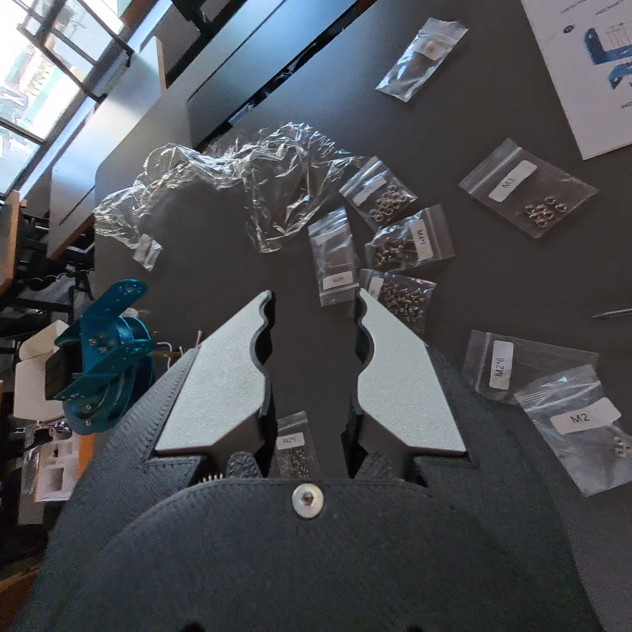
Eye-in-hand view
Give me the range from the camera to the dark table located at (212, 294). [inches] Digits only.
Answer:
12.1
What's the range from the camera to the white label located at (338, 280) in inches? Digits only.
Answer:
8.8
what depth is the point at (297, 457) at
[inches] Digits only.
Answer:
8.9
What's the depth to the point at (470, 34) in inches? Digits only.
Answer:
8.2
How far does the camera sit from the point at (2, 36) in inches? Digits only.
Answer:
89.7
How far away from the viewer does the point at (274, 37) sit in inches? Digits only.
Answer:
12.6
